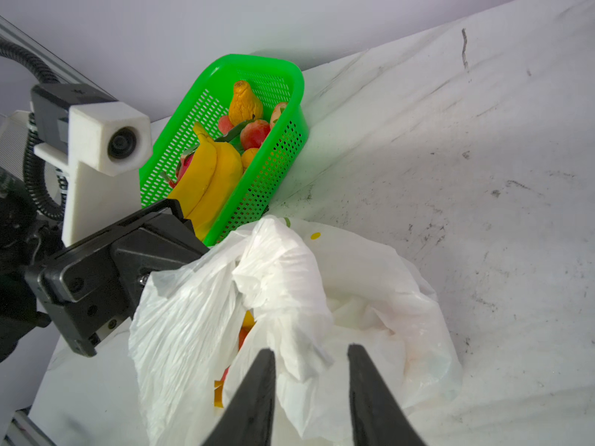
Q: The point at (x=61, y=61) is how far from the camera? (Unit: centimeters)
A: about 62 centimetres
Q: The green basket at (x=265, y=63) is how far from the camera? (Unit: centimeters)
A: about 38 centimetres
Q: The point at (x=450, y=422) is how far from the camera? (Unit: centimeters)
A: about 23 centimetres
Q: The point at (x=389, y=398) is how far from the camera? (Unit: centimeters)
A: about 6 centimetres
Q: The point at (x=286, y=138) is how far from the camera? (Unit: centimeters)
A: about 37 centimetres
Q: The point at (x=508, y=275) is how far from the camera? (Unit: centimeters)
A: about 24 centimetres
